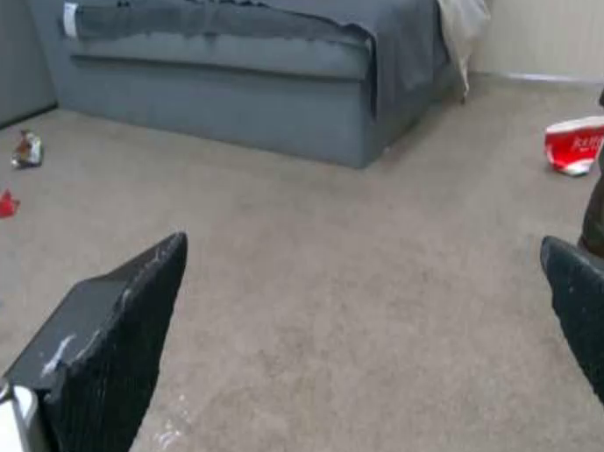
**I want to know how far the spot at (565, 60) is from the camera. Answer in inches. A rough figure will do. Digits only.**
55

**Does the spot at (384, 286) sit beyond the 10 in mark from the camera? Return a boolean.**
True

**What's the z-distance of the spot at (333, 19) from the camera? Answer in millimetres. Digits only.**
930

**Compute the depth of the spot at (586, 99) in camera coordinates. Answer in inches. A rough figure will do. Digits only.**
50

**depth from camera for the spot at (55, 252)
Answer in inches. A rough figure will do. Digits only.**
34

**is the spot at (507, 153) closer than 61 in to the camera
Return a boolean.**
True

